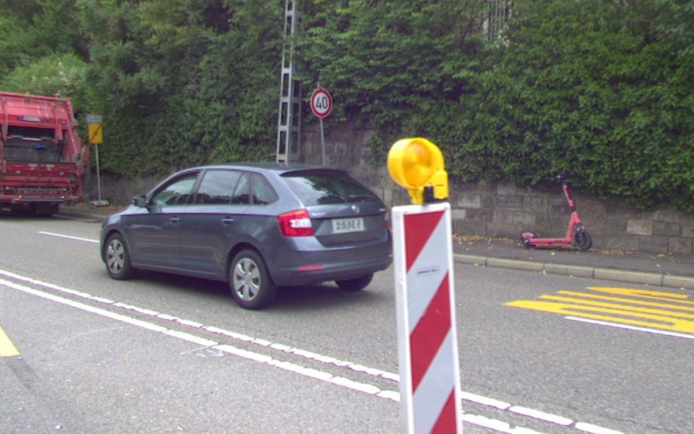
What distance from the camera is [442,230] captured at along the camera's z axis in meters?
6.44

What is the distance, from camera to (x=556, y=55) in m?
10.7

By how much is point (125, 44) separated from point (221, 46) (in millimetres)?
3609

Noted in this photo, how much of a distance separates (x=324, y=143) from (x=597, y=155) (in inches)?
256

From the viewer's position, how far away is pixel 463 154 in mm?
12583

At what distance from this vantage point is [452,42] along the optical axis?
12.1 m

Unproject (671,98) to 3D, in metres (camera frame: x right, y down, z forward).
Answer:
(4.57, -1.62, 9.46)

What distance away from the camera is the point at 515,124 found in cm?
1139

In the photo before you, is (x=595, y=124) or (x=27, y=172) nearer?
(x=595, y=124)

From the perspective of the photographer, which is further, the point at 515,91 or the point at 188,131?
the point at 188,131

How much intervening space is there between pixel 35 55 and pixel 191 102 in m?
14.4

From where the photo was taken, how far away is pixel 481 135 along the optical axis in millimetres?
12044

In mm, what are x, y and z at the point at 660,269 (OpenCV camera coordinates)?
(4227, 674, 9271)

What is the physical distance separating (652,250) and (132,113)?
15.4 m

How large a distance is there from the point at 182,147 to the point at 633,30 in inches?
488

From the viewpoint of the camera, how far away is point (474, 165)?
40.4 feet

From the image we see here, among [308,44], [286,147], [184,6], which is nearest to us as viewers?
[308,44]

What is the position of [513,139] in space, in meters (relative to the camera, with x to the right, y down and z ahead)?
(2.85, -1.30, 11.57)

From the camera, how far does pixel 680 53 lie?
30.8 feet

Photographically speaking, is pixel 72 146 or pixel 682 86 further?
pixel 72 146

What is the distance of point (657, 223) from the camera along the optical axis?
1039 centimetres

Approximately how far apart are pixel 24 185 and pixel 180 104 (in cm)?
444

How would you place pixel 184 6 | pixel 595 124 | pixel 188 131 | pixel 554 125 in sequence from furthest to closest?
1. pixel 188 131
2. pixel 184 6
3. pixel 554 125
4. pixel 595 124
